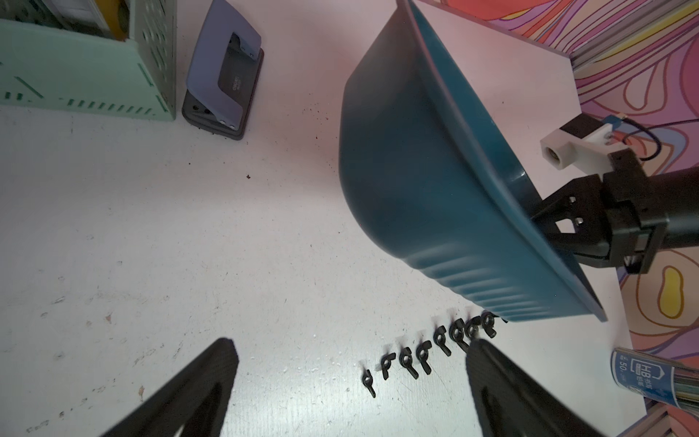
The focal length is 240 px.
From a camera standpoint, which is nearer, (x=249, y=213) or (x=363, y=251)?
(x=249, y=213)

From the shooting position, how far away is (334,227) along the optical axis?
283 millimetres

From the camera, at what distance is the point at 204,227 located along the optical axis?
0.768 feet

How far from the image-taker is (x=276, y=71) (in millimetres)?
287

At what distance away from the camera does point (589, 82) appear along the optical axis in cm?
59.5

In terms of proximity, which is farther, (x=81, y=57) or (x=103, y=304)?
(x=103, y=304)

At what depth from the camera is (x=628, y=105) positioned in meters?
0.536

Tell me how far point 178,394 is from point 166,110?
238mm

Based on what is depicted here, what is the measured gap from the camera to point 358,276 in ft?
0.935

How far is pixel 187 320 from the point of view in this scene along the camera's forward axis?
218 millimetres

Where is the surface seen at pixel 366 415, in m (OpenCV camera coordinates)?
(0.017, 0.203, 0.264)

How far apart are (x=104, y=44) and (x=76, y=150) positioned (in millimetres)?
110

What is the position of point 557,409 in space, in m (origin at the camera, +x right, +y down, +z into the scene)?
(0.053, 0.046, 0.062)

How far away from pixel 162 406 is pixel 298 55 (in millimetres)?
333

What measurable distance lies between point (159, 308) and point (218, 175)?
0.123m

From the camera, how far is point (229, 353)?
95mm

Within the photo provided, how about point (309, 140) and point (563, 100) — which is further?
point (563, 100)

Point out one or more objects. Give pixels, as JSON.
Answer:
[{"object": "hole punch", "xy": [223, 76]}]
